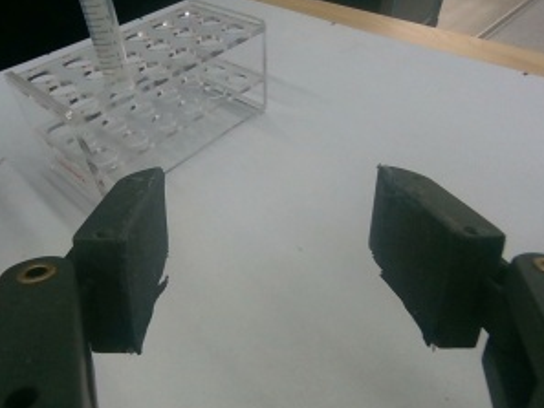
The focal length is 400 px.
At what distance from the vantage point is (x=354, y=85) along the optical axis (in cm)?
35.5

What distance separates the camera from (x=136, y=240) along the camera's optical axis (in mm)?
76

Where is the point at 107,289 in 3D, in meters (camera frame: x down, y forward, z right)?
(0.016, 0.072, -0.031)

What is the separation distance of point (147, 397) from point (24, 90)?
0.184 meters

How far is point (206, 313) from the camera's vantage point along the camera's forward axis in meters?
0.198

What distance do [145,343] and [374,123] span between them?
22.8cm

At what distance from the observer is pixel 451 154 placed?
0.287m

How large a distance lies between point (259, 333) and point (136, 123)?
14.3 centimetres

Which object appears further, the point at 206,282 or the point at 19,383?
the point at 206,282

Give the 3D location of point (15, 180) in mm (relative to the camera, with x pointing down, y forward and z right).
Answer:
(-17, 269, -183)

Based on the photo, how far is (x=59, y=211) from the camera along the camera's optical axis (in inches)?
9.73

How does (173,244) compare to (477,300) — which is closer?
(477,300)

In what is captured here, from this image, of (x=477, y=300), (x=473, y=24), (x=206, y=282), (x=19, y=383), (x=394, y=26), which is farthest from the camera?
(x=473, y=24)

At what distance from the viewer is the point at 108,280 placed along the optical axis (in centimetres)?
7.1

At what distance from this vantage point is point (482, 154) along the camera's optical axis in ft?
0.939

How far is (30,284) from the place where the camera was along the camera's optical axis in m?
0.063

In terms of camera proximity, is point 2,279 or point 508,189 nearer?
point 2,279

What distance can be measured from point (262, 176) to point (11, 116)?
0.233m

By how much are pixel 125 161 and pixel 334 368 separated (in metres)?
0.167

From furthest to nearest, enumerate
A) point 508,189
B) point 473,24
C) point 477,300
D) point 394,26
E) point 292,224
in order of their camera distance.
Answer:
point 473,24
point 394,26
point 508,189
point 292,224
point 477,300

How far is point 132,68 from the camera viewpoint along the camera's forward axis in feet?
0.782

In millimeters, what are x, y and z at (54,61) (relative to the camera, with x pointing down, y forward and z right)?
(-92, 245, -141)

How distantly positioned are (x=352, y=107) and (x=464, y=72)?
120mm
